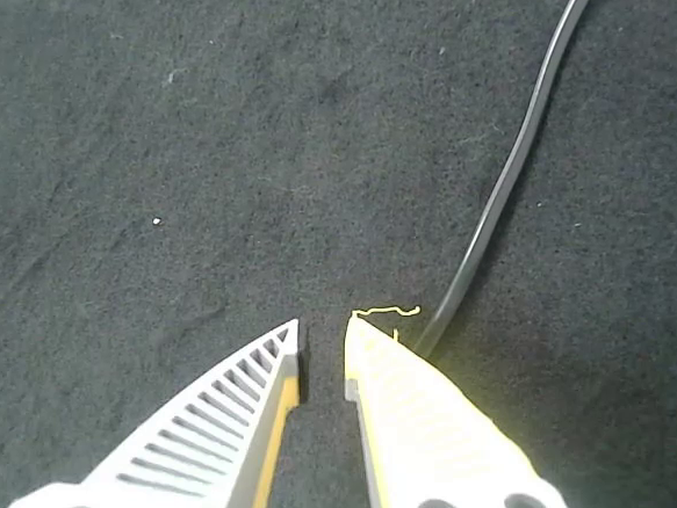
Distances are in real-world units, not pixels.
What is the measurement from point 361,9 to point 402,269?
0.277 ft

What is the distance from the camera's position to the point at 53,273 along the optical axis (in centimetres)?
17.5

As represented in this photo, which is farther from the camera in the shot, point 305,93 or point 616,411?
point 305,93

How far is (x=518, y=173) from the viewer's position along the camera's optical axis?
14.6 centimetres

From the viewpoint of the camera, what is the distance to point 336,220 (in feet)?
0.511

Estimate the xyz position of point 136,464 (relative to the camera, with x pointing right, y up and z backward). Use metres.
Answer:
(-0.031, -0.033, -0.082)

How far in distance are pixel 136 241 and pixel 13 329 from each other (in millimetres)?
52

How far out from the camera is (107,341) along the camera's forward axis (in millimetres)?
165

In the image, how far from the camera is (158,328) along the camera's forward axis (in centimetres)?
16.2

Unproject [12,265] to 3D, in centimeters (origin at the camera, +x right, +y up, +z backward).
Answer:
(-11.2, -0.4, -18.0)

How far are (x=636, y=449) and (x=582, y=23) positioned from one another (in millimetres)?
114

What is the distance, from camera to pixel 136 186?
0.174 meters

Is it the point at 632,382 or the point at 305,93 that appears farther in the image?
the point at 305,93

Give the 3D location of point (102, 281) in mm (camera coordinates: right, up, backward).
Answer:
(-76, -9, -170)

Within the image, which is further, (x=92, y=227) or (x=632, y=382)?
(x=92, y=227)

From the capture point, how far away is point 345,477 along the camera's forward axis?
14.1 cm

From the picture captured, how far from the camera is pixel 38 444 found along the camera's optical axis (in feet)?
0.537

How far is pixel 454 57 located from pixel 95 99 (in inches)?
4.85

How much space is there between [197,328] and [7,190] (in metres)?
0.092

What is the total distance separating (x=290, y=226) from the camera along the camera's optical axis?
159 mm

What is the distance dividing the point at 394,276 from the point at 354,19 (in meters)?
0.084
